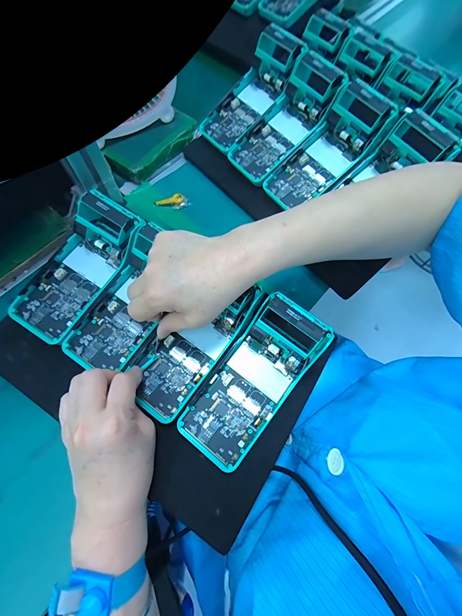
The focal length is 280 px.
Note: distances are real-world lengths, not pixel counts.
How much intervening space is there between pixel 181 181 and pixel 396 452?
44.3 cm

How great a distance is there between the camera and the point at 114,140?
1.458 feet

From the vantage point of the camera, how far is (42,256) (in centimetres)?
38.2

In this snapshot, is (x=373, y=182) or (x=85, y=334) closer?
(x=373, y=182)

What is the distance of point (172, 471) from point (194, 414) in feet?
0.19

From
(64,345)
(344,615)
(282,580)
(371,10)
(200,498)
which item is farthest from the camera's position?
(371,10)

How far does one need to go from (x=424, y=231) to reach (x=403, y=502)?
0.756 feet

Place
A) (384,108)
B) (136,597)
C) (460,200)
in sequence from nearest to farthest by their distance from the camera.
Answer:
(136,597), (460,200), (384,108)

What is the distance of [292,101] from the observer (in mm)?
419

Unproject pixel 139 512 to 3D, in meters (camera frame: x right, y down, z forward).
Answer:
(-0.076, 0.171, 0.237)

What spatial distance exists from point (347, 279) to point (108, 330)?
11.64 inches

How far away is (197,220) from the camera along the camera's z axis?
429mm

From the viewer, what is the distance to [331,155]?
16.01 inches

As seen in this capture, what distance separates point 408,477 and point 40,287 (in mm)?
402

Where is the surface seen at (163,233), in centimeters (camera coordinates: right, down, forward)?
(-6.3, -6.9, 26.4)

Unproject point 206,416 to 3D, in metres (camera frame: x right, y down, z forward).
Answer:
(-0.025, 0.112, 0.293)

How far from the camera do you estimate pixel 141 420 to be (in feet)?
0.86

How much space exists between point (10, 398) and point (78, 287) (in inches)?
5.55

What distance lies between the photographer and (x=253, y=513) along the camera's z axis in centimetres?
31.7

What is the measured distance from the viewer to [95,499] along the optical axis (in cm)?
22.8

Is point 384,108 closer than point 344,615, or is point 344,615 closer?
point 344,615

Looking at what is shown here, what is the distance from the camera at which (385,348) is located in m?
1.15

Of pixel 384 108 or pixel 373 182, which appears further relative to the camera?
pixel 384 108
